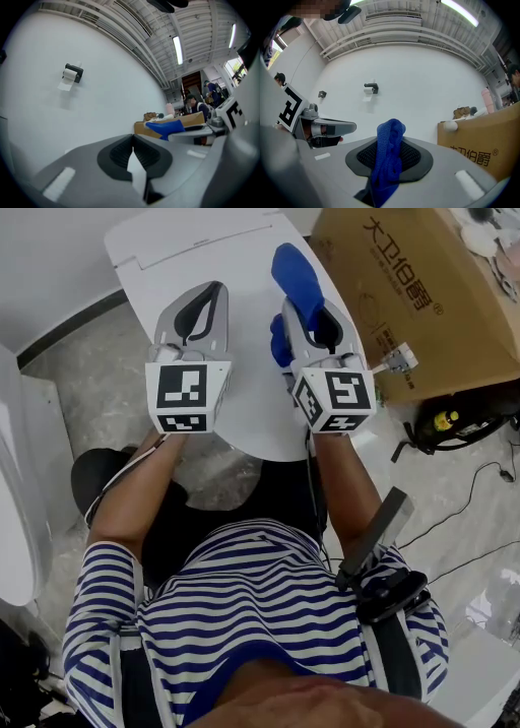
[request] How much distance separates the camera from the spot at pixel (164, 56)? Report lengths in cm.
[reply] ~190.4 cm
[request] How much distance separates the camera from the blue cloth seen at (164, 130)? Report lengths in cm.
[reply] ~13.9 cm
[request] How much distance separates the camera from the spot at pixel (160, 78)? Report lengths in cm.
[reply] ~291.3 cm
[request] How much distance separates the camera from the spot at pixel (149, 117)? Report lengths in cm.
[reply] ~102.4 cm
